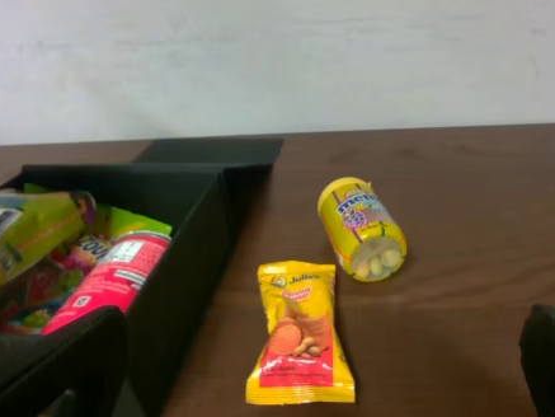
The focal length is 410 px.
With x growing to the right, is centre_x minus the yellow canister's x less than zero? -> yes
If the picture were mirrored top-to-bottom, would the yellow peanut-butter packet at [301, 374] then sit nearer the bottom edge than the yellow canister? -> no
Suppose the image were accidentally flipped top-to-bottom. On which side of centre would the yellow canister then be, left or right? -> right
